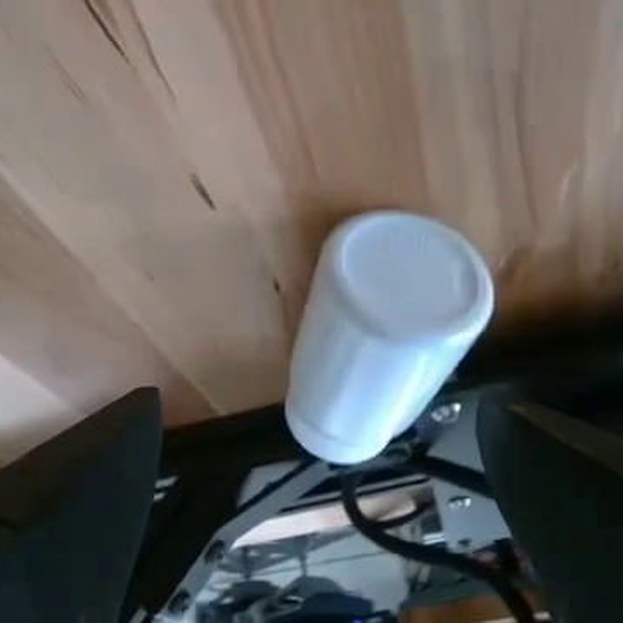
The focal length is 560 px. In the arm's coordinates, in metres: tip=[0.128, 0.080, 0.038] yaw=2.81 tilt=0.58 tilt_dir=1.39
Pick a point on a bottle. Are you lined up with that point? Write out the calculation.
Bottle: pixel (385, 338)
Where the gripper would land: (305, 255)
Error right in the picture ≈ 0.015 m
Error up in the picture ≈ -0.004 m
Picture right, in the arm's axes = (cos(yaw), sin(yaw)) = (cos(2.81), sin(2.81)) = (-0.946, 0.326)
Picture up, in the arm's axes = (-sin(yaw), cos(yaw)) = (-0.326, -0.946)
Move = error right · picture right + error up · picture up = 0.015 · (-0.946, 0.326) + (-0.004) · (-0.326, -0.946) = (-0.013, 0.009) m
Goal = tip + move = (0.128, 0.080) + (-0.013, 0.009) = (0.115, 0.089) m
Length of the move = √((-0.013)² + 0.009²) = 0.016 m
Lined up (within 0.02 m)? 0.016 < 0.02, so yes
